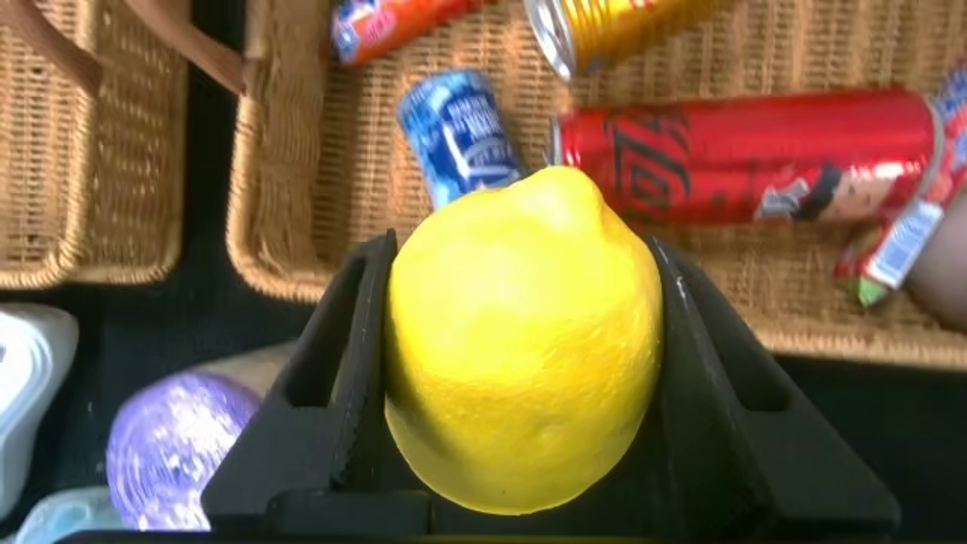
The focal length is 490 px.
Question: When the red can at x=818, y=157 is pulled away from the lemon, which side of the red can at x=818, y=157 goes first, left or right?
Answer: right

Question: Turn the image a quarter turn counterclockwise. Which of the lemon or the red can at x=818, y=157 would then be further right?
Answer: the lemon

Question: In which direction, rightward or leftward from the camera, would a sideways sweep of the gold can at x=593, y=32 bring it into contact with the red can at x=818, y=157?
Answer: rightward

Question: With equal real widths, which would appear narrower in the image: the gold can at x=593, y=32 or the lemon?
Answer: the gold can

Question: Suppose the lemon were placed in the gold can at x=593, y=32's spot. Would it appear larger in the camera image than it does now?
Answer: no

